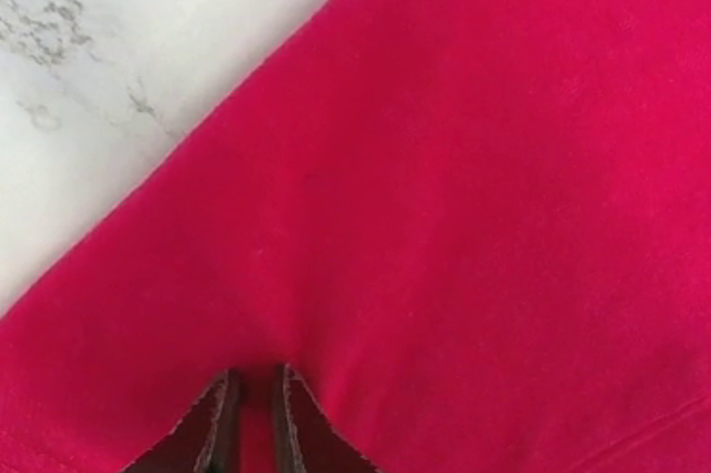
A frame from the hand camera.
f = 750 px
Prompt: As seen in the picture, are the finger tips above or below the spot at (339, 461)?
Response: Above.

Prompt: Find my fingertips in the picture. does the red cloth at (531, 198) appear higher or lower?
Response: Higher.

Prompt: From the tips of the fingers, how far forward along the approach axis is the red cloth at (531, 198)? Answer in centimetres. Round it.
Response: 2 cm.

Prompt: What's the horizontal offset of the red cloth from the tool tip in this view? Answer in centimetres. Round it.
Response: Right by 5 cm.

